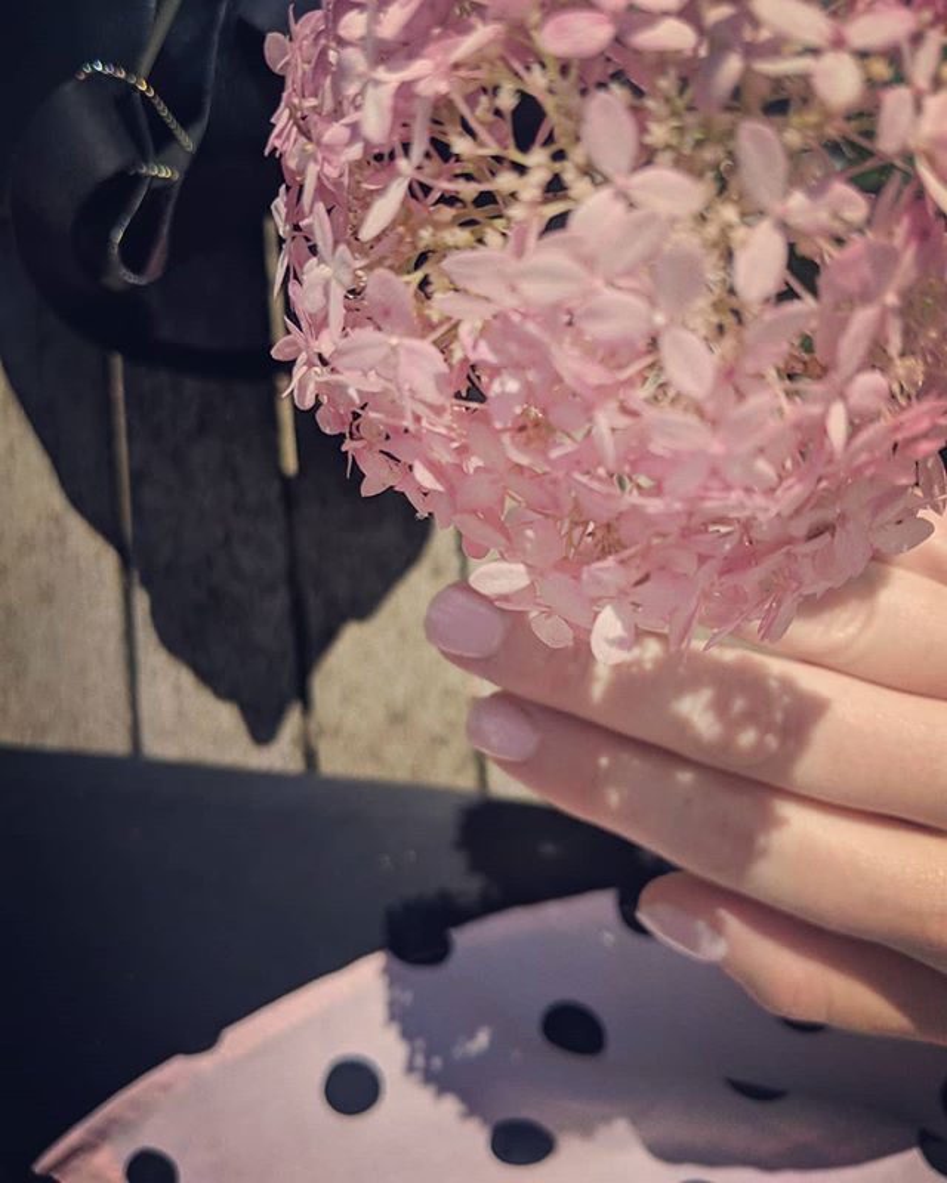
Query: How wide must the gripper open to fit around the flower petal at column 610, row 135, in inches?
Result: 0.3 inches.
Query: How big is the flower petal at column 610, row 135 along its longest side, in inches?
Result: 0.5 inches.
